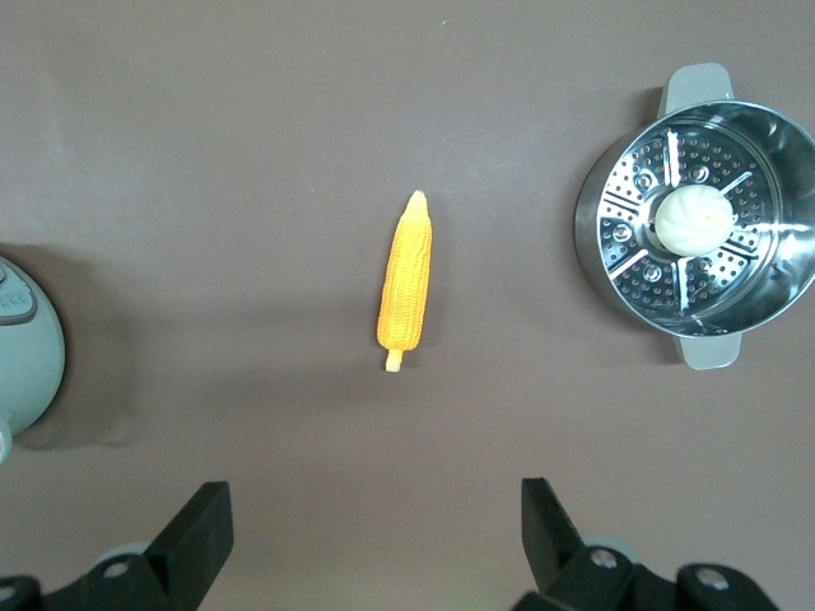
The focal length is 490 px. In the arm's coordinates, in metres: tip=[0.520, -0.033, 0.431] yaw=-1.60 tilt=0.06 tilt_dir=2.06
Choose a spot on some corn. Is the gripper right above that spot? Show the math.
Corn: at (400, 312)
Where the gripper would land: (415, 310)
Gap right in the picture ~ -0.017 m
Gap up in the picture ~ -0.002 m
Picture right, in the arm's axes = (cos(yaw), sin(yaw)) = (cos(-1.60), sin(-1.60)) = (-0.029, -1.000)
Picture up, in the arm's axes = (-sin(yaw), cos(yaw)) = (1.000, -0.029)
Move = gap right * picture right + gap up * picture up = -0.017 * (-0.029, -1.000) + (-0.002) * (1.000, -0.029) = (-0.002, 0.017) m
Target = tip + move = (0.520, -0.033) + (-0.002, 0.017) = (0.518, -0.016) m
Distance to move = sqrt((-0.002)**2 + 0.017**2) = 0.017 m
Lined up (within 0.02 m)? 0.017 < 0.02, so yes
